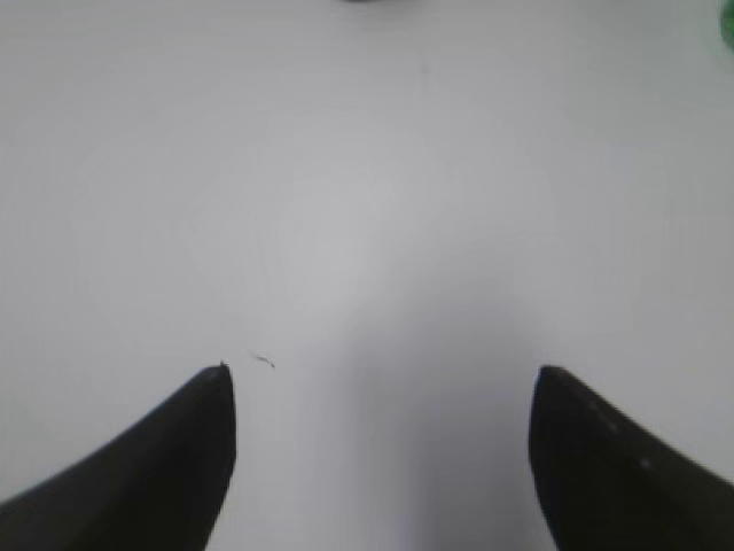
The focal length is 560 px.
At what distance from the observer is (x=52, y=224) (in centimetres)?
33.1

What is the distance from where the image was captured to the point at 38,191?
33.4 cm

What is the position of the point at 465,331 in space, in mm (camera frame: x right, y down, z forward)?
(51, 39, 304)

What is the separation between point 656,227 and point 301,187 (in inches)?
7.66

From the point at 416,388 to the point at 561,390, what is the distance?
203 mm

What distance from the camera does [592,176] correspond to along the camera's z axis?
0.308 meters

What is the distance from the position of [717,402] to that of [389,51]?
0.843 ft

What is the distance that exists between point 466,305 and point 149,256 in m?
0.182

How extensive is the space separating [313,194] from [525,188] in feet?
0.390

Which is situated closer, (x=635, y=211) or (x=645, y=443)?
(x=645, y=443)

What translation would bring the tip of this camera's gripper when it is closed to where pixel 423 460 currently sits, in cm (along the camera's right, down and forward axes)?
(2.6, 7.4, 17.8)

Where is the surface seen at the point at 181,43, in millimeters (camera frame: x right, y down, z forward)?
(-113, -129, 340)

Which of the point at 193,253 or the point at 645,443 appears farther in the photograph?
the point at 193,253

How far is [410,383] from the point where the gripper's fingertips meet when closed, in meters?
0.188

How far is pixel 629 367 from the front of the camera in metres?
0.292

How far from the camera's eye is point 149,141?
0.334 m

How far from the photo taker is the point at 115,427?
0.316 meters

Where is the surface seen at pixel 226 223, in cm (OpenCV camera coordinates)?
(-8.3, -2.1, 32.5)

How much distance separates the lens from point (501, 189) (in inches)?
12.29

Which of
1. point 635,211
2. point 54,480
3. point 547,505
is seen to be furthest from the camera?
point 635,211

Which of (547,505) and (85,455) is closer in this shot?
(547,505)

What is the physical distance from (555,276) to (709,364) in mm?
86

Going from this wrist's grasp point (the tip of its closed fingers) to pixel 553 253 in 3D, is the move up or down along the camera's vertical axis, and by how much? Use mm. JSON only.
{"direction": "up", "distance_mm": 36}

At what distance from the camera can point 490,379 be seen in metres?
0.299

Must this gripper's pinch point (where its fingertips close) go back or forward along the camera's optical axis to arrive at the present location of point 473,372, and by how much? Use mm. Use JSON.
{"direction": "forward", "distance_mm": 180}

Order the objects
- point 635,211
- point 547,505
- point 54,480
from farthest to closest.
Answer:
point 635,211 > point 547,505 > point 54,480

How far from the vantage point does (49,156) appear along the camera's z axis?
13.23 inches
